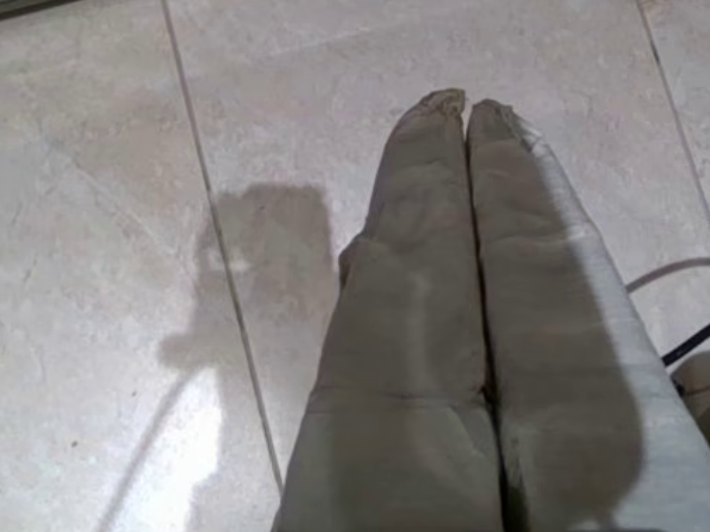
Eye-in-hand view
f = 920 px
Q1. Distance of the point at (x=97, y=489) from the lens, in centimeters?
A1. roughly 63.2 centimeters

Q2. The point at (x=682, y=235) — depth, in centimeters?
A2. roughly 63.9 centimeters

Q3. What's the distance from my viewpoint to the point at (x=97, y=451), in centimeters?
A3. roughly 63.4 centimeters

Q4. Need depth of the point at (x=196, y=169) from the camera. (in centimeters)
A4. roughly 64.8 centimeters

